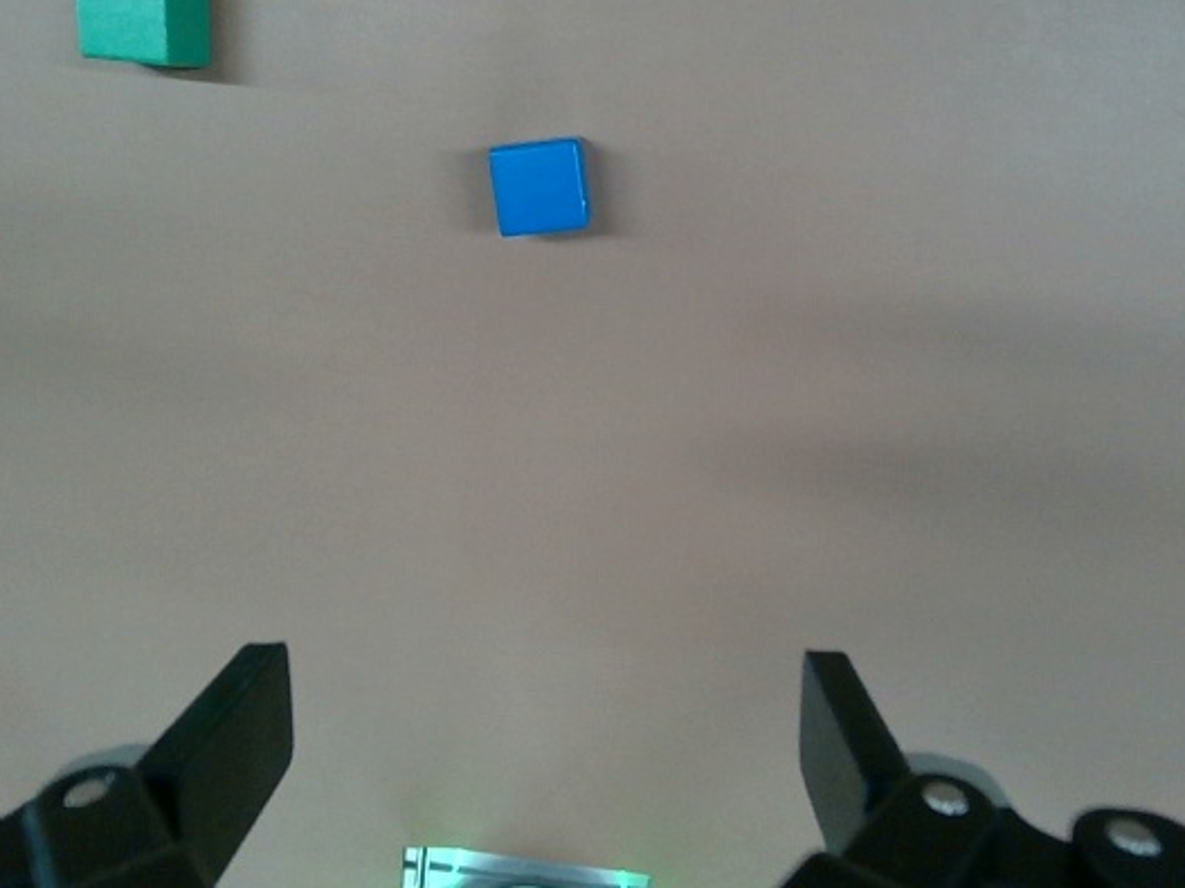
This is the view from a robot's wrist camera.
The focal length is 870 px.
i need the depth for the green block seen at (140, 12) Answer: Roughly 45.2 cm from the viewpoint.
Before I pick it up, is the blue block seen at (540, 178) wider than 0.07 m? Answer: nope
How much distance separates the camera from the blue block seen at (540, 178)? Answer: I'd say 47.9 cm.
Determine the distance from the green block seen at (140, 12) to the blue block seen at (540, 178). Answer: Somewhere around 22.5 cm.
